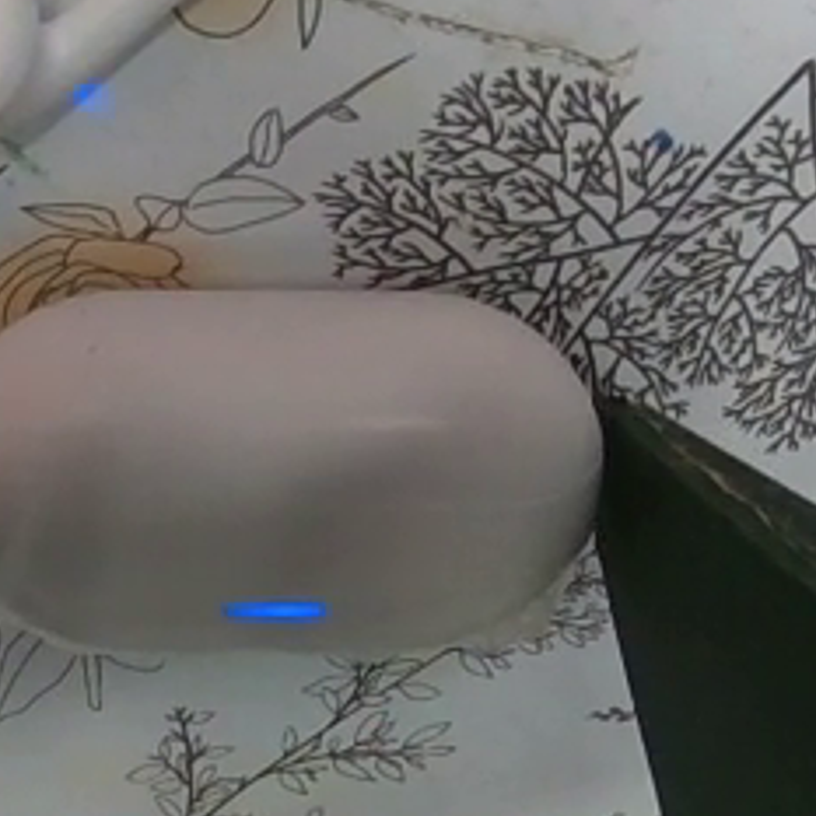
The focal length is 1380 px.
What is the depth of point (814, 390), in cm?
15.5
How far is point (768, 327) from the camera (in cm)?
15.1
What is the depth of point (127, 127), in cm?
13.7
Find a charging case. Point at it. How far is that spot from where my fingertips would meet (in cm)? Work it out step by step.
Where the fingertips would meet: pixel (243, 431), depth ≈ 14.9 cm
Charging case: pixel (169, 471), depth ≈ 12.8 cm
Ahead = object depth - fingertip depth = 12.8 - 14.9 = -2.1 cm
Right of the fingertips ≈ -0.7 cm
Down from the fingertips ≈ 0.1 cm
Distance = √(ahead² + right² + down²) = √((-2.1)² + (-0.7)² + 0.1²) = 2.2 cm
